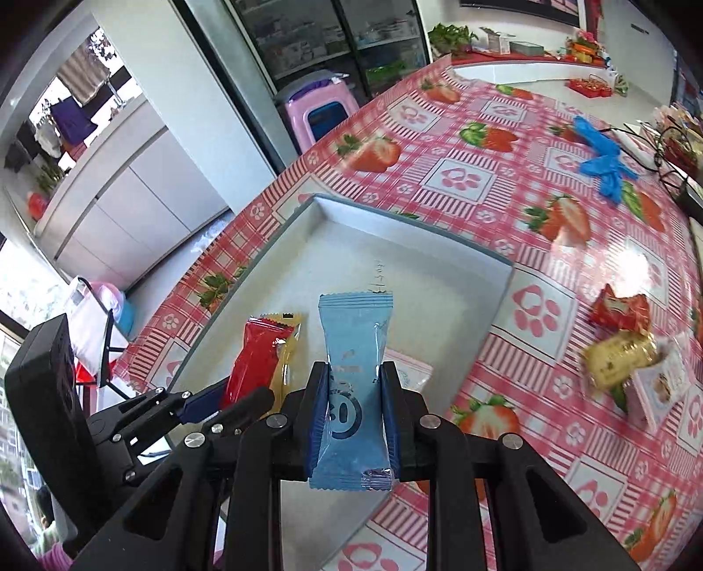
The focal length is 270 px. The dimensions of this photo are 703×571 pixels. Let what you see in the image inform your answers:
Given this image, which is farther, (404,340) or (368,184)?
(368,184)

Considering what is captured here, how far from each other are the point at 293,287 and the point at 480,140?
0.310 meters

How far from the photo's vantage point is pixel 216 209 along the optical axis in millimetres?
1194

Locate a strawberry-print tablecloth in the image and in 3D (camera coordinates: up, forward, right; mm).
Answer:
(505, 176), at (142, 252, 174)

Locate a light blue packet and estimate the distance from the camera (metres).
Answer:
[355,352], 0.114 metres

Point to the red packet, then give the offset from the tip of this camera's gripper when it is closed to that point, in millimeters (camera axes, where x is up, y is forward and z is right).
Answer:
(251,365), offset (-9, 47, -73)

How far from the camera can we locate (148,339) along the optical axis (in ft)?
0.696

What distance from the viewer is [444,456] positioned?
62 millimetres

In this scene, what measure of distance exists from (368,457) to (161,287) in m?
1.520

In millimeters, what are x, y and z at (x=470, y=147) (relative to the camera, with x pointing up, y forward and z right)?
(197, 288, 150)

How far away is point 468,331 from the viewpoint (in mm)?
188

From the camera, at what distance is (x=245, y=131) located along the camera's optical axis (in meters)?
0.860

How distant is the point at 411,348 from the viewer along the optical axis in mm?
194

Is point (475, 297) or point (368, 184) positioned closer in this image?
point (475, 297)

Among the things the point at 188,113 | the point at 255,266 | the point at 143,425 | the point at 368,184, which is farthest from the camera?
the point at 188,113

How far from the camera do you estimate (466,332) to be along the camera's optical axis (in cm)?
18.8

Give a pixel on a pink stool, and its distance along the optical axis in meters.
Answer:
[321, 110], 0.906 meters

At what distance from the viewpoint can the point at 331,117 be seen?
3.132ft

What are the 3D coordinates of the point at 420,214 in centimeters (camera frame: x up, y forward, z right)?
(8.6, 25.5, 6.6)

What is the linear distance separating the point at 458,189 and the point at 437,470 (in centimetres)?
27.3

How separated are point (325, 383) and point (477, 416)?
0.403ft

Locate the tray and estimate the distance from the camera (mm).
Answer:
(440, 281), 213 mm
